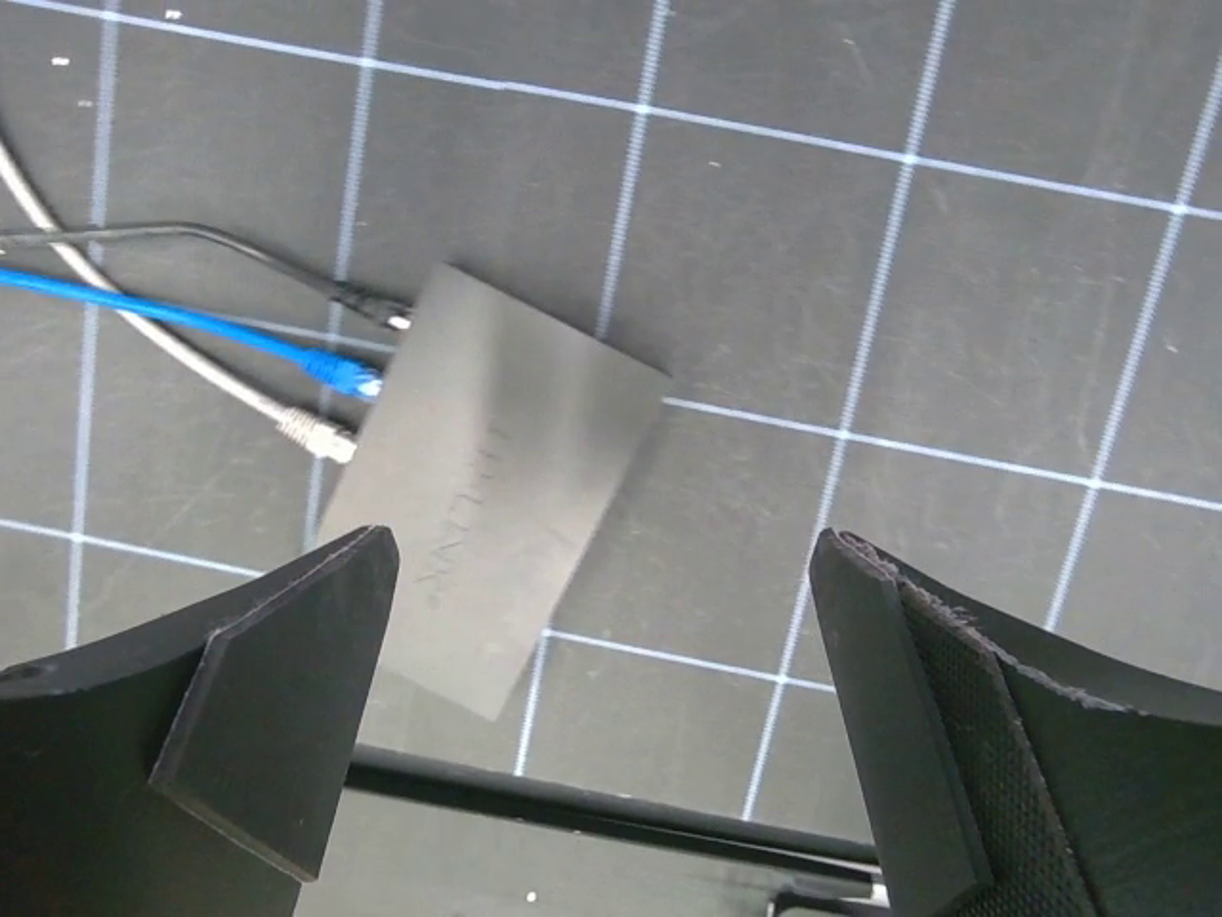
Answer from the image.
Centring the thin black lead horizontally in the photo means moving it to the right.
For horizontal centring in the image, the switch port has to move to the right.
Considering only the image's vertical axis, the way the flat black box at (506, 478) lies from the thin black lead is down.
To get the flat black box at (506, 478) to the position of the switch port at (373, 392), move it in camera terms 5.3 centimetres to the left, 3.3 centimetres up and 0.5 centimetres forward.
